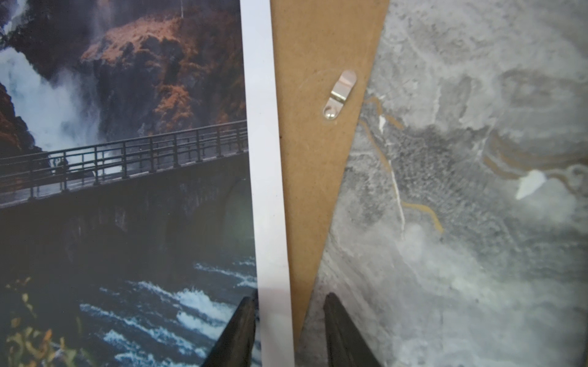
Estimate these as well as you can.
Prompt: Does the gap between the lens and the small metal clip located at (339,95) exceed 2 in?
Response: Yes.

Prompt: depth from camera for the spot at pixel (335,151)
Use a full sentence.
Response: From where the picture was taken, the spot at pixel (335,151) is about 3.9 in away.

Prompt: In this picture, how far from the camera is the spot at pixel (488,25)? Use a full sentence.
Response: As far as I can tell, the spot at pixel (488,25) is 3.5 in from the camera.

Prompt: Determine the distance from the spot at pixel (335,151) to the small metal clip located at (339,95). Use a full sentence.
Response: The spot at pixel (335,151) and the small metal clip located at (339,95) are 1.0 in apart.

